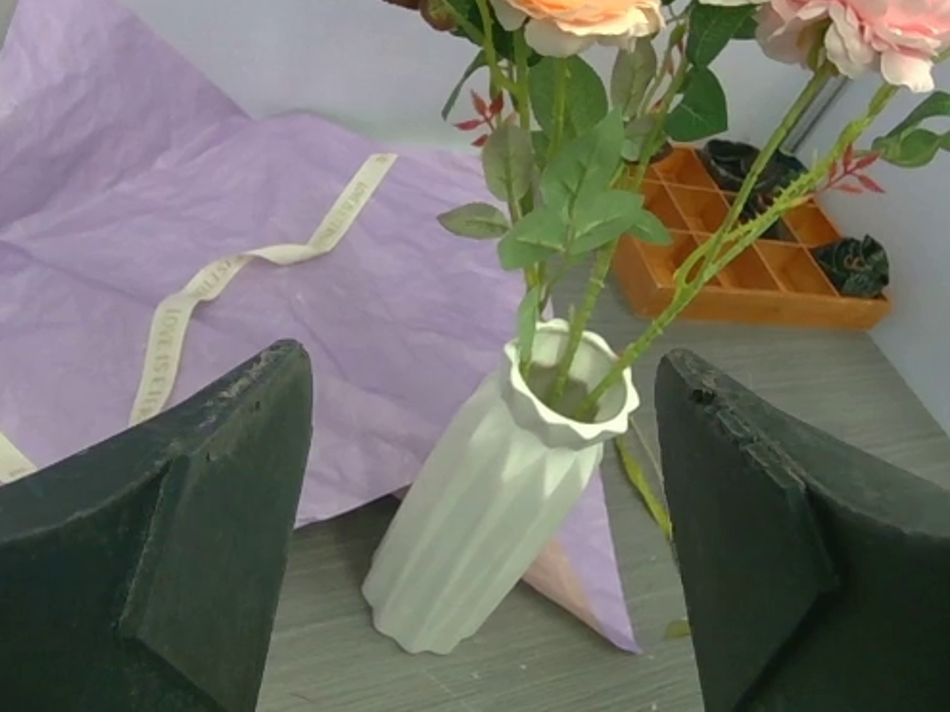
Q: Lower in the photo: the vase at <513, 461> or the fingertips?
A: The vase at <513, 461>
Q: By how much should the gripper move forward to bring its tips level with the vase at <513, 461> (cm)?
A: 9.9
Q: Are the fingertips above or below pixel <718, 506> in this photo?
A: Above
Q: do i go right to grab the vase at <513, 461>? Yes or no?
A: Yes
